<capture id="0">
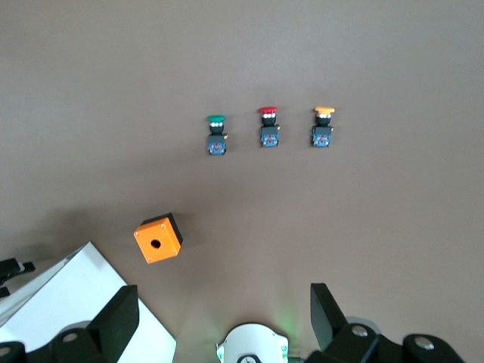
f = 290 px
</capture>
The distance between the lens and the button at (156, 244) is 63.5 centimeters.
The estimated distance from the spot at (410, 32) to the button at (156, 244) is 66.7 centimeters.
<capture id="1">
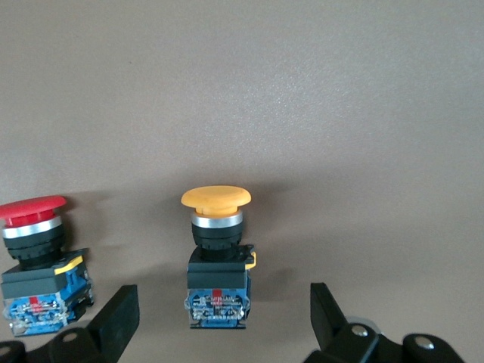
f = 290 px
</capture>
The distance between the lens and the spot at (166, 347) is 19.7 centimeters.
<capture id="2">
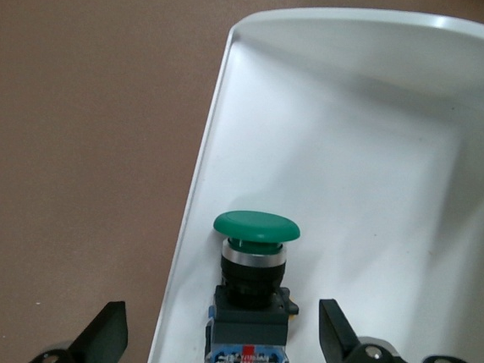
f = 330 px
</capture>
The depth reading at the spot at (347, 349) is 11.2 centimeters.
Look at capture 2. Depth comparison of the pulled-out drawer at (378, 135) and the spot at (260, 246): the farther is the pulled-out drawer at (378, 135).
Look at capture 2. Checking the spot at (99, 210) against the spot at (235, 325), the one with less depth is the spot at (235, 325).
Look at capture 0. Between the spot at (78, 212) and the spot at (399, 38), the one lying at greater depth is the spot at (78, 212).
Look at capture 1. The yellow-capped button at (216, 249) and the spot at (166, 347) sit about 9.1 centimeters from each other.
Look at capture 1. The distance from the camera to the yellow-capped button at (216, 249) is 16.2 centimeters.
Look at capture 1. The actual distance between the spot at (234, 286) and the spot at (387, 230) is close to 10.1 centimeters.
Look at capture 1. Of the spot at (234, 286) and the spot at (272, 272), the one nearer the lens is the spot at (234, 286).
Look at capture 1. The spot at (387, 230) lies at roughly 18.3 centimeters from the camera.
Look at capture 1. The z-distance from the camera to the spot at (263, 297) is 19.1 centimeters.
